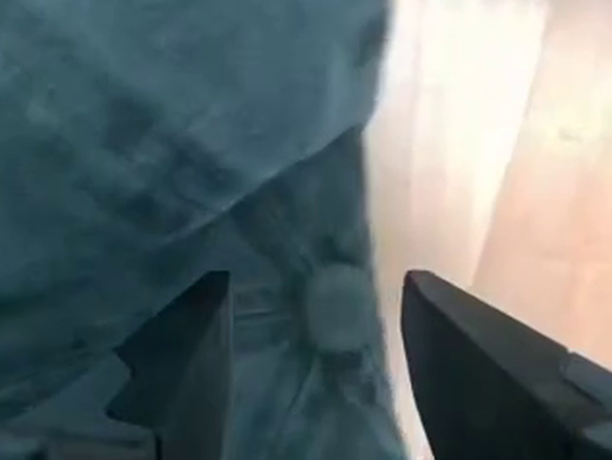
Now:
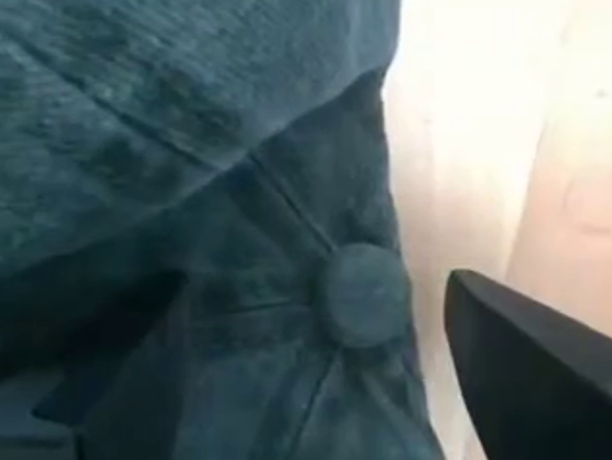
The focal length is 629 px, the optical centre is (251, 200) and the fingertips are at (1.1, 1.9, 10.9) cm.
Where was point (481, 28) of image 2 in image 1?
[459, 77]
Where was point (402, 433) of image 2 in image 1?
[371, 428]
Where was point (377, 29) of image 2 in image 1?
[357, 95]
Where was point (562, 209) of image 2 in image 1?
[522, 235]
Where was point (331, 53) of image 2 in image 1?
[314, 120]
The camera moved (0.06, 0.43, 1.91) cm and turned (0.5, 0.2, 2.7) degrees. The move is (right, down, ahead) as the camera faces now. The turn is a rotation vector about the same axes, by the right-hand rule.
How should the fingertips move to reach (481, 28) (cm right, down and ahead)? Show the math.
In image 1: (459, 77)
Lens distortion: small
Without the rotation = (459, 77) rotated by (-0.5, -0.2, -2.7) degrees = (450, 73)
Disparity in y = 73 - 28 = 45 px
Pixels from centre = 73 - 200 = -127 px
Depth = (focal length · move down - pixels from centre · move ahead) / disparity = (629 · 0.43 - (-127) · 1.91) / 45 = (270.47 - (-242.57)) / 45 = 513.04 / 45 = 11.4 cm
Right of the camera = (x - centre x) · depth / focal length = (481 - 251) · 11.4 / 629 = 4.2 cm
Down from the camera = (y - centre y) · depth / focal length = (28 - 200) · 11.4 / 629 = -3.1 cm
Offset = (right, down, depth) - fingertips = (4.2, -3.1, 11.4) - (1.1, 1.9, 10.9) = (3.1, -5.0, 0.5) cm
Is that point where the fingertips would close? no
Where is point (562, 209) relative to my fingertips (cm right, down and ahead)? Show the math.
In image 1: (522, 235)
Lens distortion: small
Without the rotation = (522, 235) rotated by (-0.5, -0.2, -2.7) degrees = (521, 228)
Disparity in x = 521 - 562 = -41 px
Pixels from centre = 521 - 251 = 270 px
Depth = (focal length · move right - pixels from centre · move ahead) / disparity = (629 · 0.06 - 270 · 1.91) / (-41) = (37.74 - 515.7) / (-41) = -477.96 / (-41) = 11.7 cm
Right of the camera = (x - centre x) · depth / focal length = (562 - 251) · 11.7 / 629 = 5.8 cm
Down from the camera = (y - centre y) · depth / focal length = (209 - 200) · 11.7 / 629 = 0.2 cm
Offset = (right, down, depth) - fingertips = (5.8, 0.2, 11.7) - (1.1, 1.9, 10.9) = (4.7, -1.7, 0.8) cm
Is that point where the fingertips would close? maybe
